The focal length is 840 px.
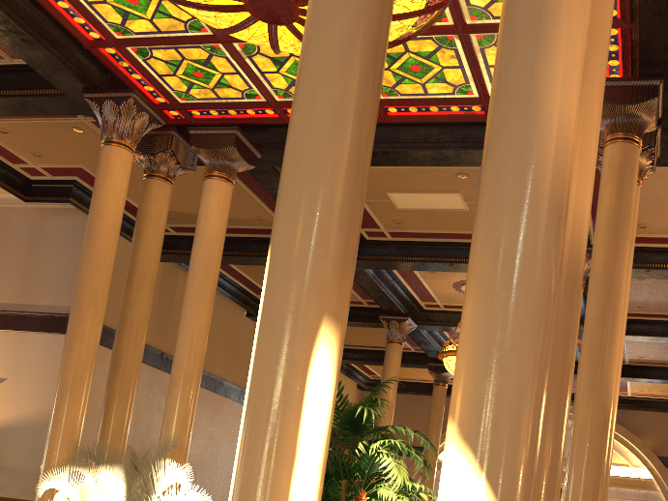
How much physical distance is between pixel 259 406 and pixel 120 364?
292 inches

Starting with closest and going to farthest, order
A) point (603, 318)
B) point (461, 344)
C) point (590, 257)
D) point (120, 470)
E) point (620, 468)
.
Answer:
1. point (461, 344)
2. point (603, 318)
3. point (120, 470)
4. point (590, 257)
5. point (620, 468)

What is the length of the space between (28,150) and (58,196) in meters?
1.10

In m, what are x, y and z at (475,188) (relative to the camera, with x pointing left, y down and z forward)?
(-1.90, -0.84, 11.76)

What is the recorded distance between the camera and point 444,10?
8123 mm

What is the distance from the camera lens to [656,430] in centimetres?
2284

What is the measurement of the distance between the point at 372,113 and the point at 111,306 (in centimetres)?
1200

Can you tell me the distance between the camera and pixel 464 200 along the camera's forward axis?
1220cm

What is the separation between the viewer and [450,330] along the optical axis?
17714 mm

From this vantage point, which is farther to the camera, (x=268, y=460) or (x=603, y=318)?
(x=603, y=318)

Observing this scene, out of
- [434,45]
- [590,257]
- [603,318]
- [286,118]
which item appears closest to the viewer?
[603,318]

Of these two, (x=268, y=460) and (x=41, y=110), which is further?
(x=41, y=110)

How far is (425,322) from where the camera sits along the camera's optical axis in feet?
57.9

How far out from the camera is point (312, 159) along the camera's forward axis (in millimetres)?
3462

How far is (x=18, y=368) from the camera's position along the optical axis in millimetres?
14204

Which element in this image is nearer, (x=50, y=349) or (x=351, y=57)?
(x=351, y=57)

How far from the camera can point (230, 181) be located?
422 inches

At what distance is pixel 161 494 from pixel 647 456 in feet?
57.4

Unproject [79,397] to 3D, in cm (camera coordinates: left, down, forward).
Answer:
(273, 159, 937)

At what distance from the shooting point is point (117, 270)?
1507 cm

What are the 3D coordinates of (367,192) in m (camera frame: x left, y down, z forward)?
(-0.47, -0.79, 12.53)

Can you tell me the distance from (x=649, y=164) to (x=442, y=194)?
12.1 feet

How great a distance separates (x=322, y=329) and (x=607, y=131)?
5.88 metres
